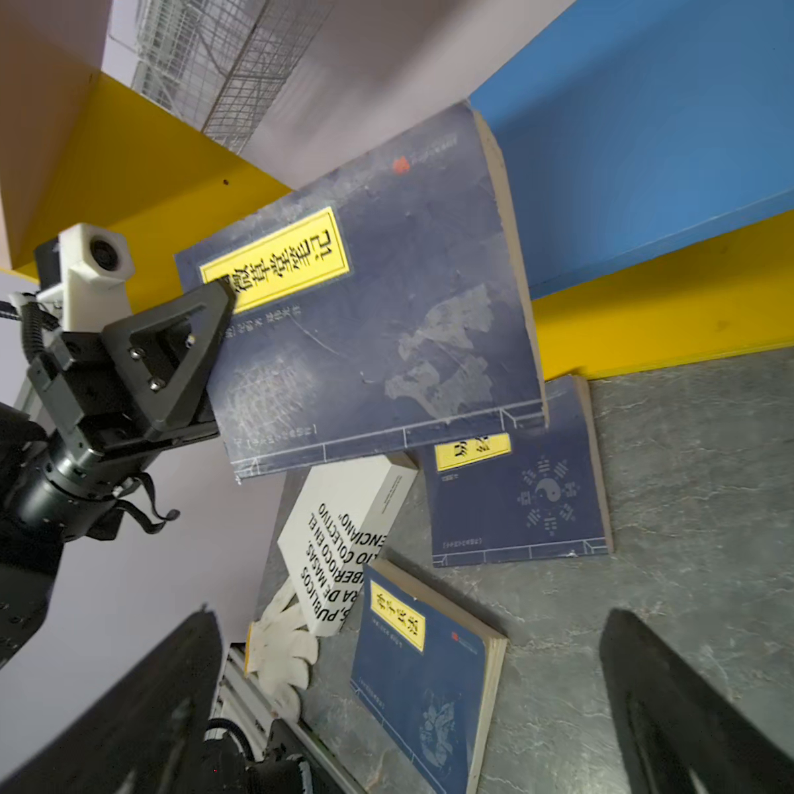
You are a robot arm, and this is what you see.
TCP advance needed to reach the small yellow label at (x=294, y=257): 7 inches
TCP advance needed to reach the dark blue book at (x=515, y=489): 10 inches
the dark blue book at (x=515, y=489) lateral offset from the gripper axis: right by 4 inches
